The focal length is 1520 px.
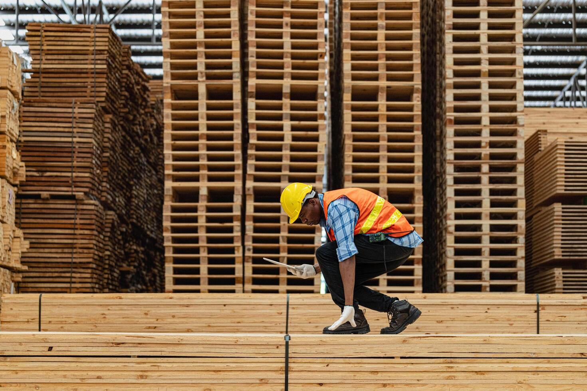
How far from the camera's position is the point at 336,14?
21.7 metres

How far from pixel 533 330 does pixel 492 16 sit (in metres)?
5.45

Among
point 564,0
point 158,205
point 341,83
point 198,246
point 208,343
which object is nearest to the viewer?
point 208,343

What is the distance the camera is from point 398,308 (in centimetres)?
1087

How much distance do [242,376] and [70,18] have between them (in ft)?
93.4

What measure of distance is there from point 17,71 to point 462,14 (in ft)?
18.3

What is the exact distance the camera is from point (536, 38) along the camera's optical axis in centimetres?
4109

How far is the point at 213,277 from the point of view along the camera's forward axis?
1611cm

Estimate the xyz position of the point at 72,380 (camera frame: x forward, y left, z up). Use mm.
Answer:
(9680, 1407, -1181)

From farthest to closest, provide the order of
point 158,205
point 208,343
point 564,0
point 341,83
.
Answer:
point 564,0, point 158,205, point 341,83, point 208,343

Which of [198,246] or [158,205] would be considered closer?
[198,246]

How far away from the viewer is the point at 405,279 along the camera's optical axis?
17.7 m

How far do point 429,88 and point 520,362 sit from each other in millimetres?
10258

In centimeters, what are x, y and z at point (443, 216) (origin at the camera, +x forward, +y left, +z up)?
(1700, -168, -23)

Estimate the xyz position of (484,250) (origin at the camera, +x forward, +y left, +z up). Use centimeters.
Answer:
(1628, -205, -59)

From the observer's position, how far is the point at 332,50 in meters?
22.3

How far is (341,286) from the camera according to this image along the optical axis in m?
11.0

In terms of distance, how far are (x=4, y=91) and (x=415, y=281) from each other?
4.70m

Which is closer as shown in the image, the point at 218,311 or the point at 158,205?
the point at 218,311

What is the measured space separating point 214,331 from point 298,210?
119 inches

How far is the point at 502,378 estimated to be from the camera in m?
9.67

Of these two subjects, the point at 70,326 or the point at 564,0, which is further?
the point at 564,0

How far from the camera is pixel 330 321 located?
13.3 m
